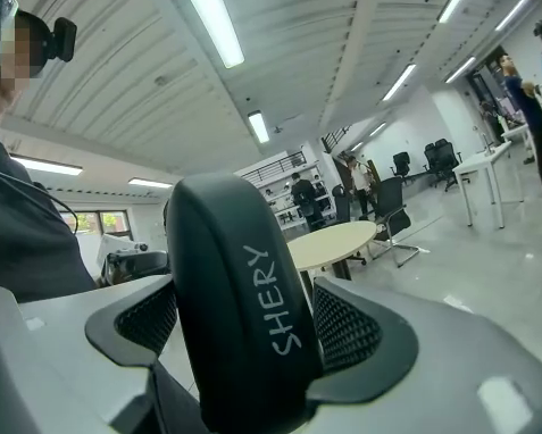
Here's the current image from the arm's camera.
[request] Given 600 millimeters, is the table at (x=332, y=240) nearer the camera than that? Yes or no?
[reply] No.
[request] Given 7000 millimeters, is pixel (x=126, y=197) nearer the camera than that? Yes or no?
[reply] Yes.
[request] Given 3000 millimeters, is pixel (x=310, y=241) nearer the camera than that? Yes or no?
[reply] Yes.
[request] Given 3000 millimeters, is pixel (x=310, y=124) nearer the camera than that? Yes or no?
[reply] No.
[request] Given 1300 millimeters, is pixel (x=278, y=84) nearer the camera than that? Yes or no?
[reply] No.
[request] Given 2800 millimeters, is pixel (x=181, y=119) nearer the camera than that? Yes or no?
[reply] Yes.
